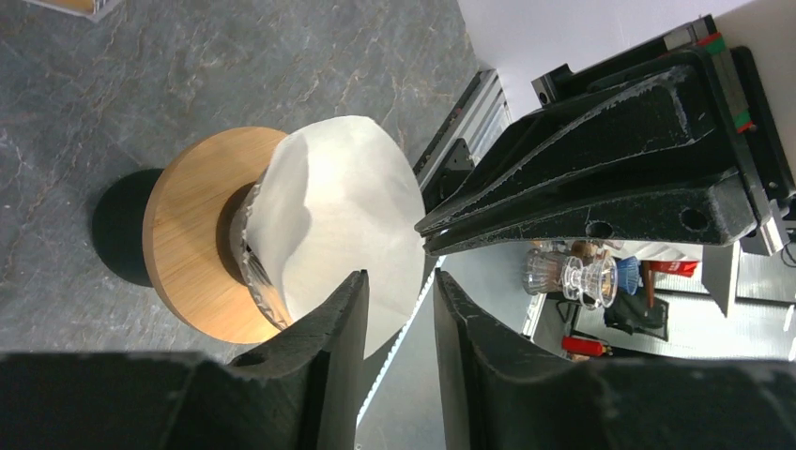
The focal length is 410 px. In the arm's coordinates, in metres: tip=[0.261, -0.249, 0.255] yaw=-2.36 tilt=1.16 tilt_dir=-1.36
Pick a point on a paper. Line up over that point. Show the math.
Paper: at (335, 213)
Where the gripper would land: (142, 251)
Error right in the picture ≈ -0.009 m (measured in the arm's xy plane; from this camera angle, the point appears right of the landing spot)
Error up in the picture ≈ 0.023 m
Picture right, in the arm's axes = (cos(yaw), sin(yaw)) = (cos(-2.36), sin(-2.36)) = (-0.710, -0.704)
Picture up, in the arm's axes = (-sin(yaw), cos(yaw)) = (0.704, -0.710)
Move = error right * picture right + error up * picture up = -0.009 * (-0.710, -0.704) + 0.023 * (0.704, -0.710) = (0.023, -0.010) m
Target = tip + move = (0.261, -0.249) + (0.023, -0.010) = (0.284, -0.259) m
Distance to move = sqrt(0.023^2 + (-0.010)^2) = 0.025 m
Already lined up (within 0.02 m)? 0.025 >= 0.02, so no
